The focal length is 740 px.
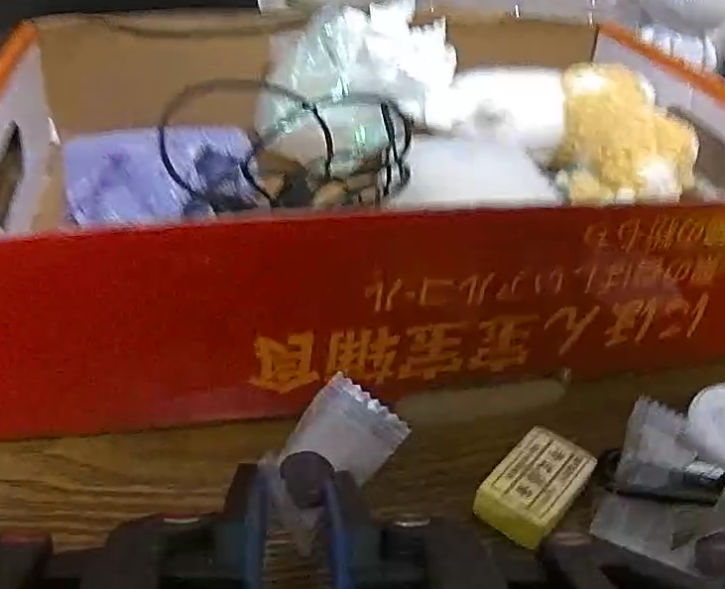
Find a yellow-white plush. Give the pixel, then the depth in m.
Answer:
(620, 131), 0.319 m

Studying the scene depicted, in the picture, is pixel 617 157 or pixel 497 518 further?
pixel 617 157

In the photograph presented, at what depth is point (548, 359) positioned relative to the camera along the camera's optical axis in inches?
9.09

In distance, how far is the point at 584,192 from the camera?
0.304 m

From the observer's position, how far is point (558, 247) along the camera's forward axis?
0.203 m

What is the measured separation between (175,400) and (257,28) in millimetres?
235

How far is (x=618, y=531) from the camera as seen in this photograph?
7.39 inches

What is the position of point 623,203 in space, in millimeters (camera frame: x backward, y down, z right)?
(-199, -25, 74)

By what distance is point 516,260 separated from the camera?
0.660ft

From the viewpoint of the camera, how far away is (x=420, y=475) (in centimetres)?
20.4

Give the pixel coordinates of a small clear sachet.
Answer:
(347, 433)

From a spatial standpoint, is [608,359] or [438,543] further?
[608,359]

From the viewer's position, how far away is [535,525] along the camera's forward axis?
7.07 inches

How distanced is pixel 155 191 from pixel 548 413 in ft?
0.561

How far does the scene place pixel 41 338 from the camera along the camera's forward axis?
0.585ft

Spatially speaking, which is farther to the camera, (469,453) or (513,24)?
(513,24)

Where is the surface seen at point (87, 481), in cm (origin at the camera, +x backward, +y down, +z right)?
(-19.1, 5.2, -7.5)

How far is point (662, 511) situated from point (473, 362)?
0.237 feet

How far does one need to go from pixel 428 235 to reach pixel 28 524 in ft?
0.428
